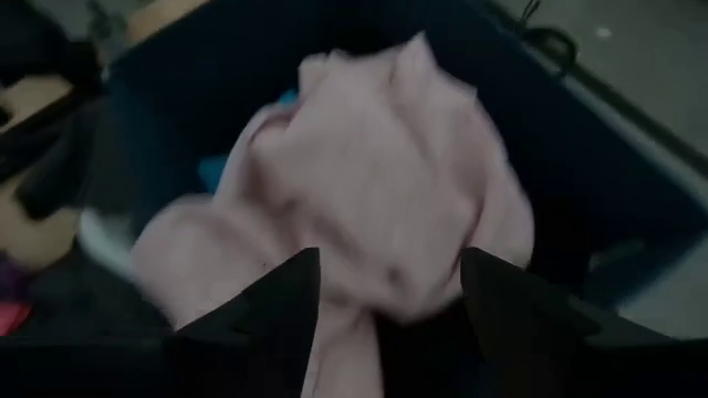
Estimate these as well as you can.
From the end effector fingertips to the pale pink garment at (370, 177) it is 12.5 cm.
